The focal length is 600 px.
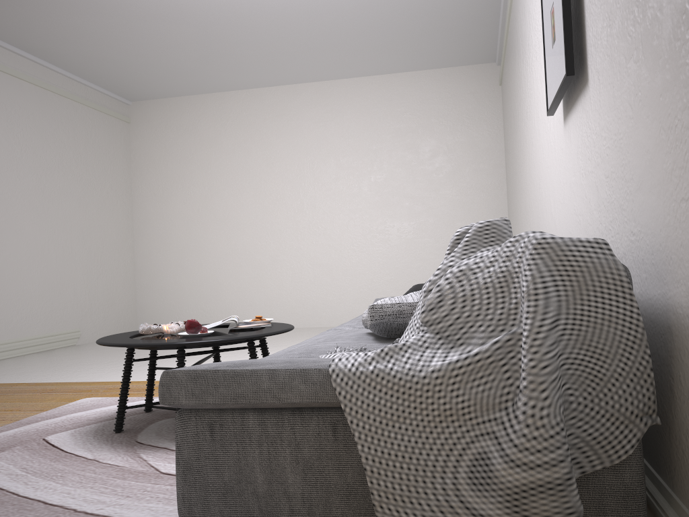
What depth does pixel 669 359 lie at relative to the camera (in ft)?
4.28

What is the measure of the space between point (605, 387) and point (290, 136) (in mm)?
7061

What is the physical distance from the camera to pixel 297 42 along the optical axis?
6462 millimetres

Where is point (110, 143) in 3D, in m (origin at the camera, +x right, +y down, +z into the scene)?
(-3.40, -1.53, 7.86)

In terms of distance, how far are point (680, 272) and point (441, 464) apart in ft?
2.06

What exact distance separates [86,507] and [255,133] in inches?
260

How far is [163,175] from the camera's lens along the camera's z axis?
820 centimetres

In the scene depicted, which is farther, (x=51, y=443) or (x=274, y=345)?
(x=274, y=345)

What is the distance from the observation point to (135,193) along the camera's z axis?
8.28m

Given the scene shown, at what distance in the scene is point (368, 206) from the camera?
768cm

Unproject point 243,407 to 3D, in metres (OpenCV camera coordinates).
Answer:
(-0.29, 0.34, 1.37)

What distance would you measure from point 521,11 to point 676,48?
11.2ft

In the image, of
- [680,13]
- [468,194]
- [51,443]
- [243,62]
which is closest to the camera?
[680,13]

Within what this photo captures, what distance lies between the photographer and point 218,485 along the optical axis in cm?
141

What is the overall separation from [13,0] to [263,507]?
5529mm

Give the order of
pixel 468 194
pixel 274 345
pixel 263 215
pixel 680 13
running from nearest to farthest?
pixel 680 13, pixel 274 345, pixel 468 194, pixel 263 215

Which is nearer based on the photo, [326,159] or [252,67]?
[252,67]

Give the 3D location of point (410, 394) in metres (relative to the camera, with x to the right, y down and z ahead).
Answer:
(0.09, 0.29, 1.28)

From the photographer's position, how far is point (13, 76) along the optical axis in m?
6.23

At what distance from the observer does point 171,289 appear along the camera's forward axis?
26.8 ft

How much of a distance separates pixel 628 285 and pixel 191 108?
780cm

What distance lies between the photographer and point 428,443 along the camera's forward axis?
1269mm

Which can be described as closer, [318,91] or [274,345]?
[274,345]
